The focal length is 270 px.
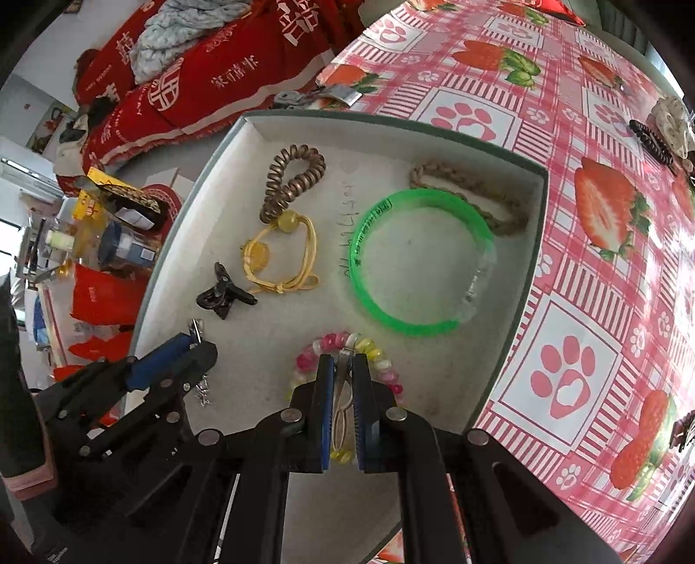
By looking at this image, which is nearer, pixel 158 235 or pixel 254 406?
pixel 254 406

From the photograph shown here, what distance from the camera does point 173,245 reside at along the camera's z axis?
0.539 feet

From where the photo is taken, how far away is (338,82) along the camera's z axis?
0.19 m

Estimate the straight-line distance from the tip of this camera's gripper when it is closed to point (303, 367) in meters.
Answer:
0.02

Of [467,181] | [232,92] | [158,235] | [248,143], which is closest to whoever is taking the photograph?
[467,181]

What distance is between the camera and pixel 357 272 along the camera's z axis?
133 mm

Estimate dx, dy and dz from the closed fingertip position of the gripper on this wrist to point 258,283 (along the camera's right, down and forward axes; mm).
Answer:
(-49, -44, 24)

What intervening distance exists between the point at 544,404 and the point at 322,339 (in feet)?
0.42

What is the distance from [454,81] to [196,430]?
1.135 feet

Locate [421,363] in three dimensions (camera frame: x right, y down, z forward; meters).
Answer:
(0.040, 0.033, 0.125)

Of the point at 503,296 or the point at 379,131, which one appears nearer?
the point at 503,296

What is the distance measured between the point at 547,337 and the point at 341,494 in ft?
0.48

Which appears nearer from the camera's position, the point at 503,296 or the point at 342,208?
the point at 503,296

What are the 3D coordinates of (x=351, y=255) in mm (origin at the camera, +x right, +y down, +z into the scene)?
(6, -21, 135)

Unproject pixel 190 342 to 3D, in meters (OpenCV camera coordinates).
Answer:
(-0.105, 0.033, 0.164)

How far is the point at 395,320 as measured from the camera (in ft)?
0.41

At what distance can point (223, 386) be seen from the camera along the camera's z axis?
0.16 meters

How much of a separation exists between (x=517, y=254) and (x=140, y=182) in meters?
1.84

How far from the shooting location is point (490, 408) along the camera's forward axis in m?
0.12

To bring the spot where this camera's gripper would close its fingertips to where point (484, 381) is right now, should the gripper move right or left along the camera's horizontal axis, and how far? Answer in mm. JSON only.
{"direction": "right", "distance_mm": 59}

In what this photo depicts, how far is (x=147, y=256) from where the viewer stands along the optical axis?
0.46m

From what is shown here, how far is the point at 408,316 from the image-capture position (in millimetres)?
132

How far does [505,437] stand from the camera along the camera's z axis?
0.357ft

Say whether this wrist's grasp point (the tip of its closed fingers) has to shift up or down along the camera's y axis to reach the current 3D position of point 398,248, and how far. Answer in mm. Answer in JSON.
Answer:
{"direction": "up", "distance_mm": 62}

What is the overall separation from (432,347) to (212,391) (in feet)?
0.47

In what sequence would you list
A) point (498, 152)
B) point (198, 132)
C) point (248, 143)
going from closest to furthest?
1. point (498, 152)
2. point (248, 143)
3. point (198, 132)

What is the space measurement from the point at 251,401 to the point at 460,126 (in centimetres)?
23.2
